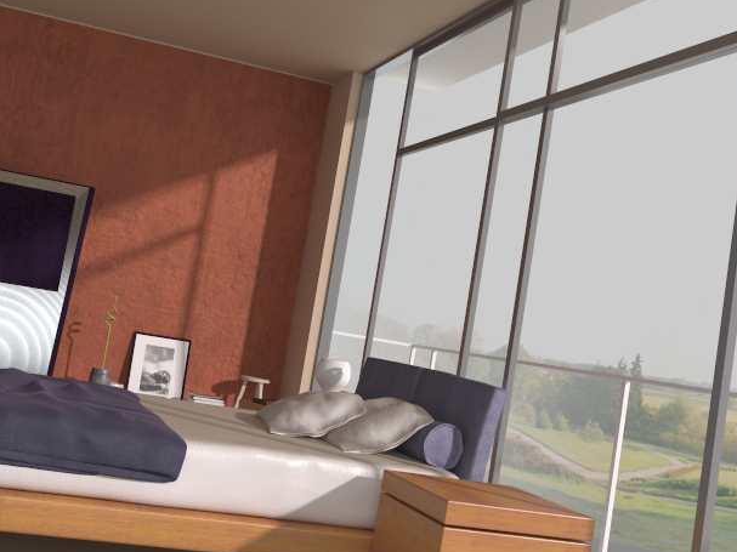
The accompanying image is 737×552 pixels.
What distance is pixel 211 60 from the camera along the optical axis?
878 cm

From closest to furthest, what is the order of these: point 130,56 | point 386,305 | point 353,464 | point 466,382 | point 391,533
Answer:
point 391,533 → point 353,464 → point 466,382 → point 130,56 → point 386,305

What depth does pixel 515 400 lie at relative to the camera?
24893 mm

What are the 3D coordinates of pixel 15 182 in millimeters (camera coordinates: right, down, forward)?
(-2616, -692, 7901)

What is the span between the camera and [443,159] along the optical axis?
85.8 feet

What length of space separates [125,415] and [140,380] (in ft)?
14.6

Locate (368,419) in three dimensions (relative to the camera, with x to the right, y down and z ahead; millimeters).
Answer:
(-1, 631, 4787)

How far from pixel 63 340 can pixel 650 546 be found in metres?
18.1

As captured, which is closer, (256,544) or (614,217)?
(256,544)

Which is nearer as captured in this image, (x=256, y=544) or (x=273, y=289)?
(x=256, y=544)

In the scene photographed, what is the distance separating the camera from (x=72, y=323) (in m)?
8.41

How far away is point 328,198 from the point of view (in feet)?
28.2

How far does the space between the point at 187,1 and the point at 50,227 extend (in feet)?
6.52

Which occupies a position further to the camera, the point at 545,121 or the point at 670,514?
the point at 670,514

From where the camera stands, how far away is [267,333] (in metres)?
8.92

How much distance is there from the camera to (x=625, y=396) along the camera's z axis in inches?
227

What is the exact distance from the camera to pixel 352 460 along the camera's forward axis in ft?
14.1

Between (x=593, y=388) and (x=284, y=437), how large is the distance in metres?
20.4

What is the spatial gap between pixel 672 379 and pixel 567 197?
4.72 meters

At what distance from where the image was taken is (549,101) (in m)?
5.44

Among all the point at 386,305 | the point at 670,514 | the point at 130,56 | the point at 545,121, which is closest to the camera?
the point at 545,121

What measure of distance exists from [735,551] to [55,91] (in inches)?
754

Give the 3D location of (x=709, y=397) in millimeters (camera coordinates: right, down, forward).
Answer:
(7341, 2604, 23460)
